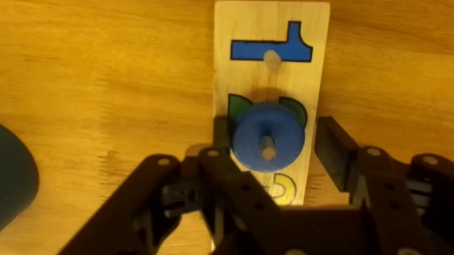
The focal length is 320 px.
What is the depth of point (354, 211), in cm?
9.6
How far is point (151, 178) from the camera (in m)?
0.105
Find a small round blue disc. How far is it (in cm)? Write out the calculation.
Position in the image: (268, 121)
Edges: (268, 102), (268, 171)
Span in the image = 171 - 102 = 69 px
Real span: about 3.6 cm
Distance from the camera = focal length * real span / span in the image = 320 * 3.6 / 69 = 16.7 cm
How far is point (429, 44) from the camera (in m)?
0.163
